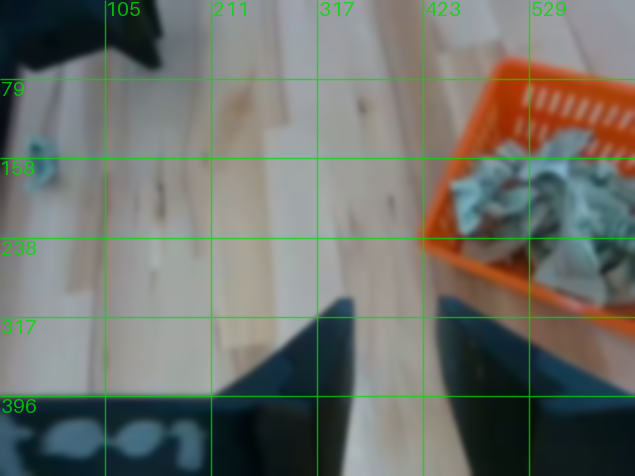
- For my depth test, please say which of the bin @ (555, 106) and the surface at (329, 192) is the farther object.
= surface at (329, 192)
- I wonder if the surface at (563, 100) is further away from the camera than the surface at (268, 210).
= No
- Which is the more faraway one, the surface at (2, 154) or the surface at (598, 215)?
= surface at (2, 154)
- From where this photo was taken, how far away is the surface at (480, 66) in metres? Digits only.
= 0.28
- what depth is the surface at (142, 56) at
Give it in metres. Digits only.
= 0.35
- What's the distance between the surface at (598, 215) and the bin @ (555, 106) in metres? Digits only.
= 0.06
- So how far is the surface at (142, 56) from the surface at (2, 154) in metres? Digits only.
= 0.15
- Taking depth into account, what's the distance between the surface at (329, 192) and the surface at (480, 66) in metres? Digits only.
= 0.13
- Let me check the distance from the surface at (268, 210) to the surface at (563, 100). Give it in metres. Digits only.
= 0.19
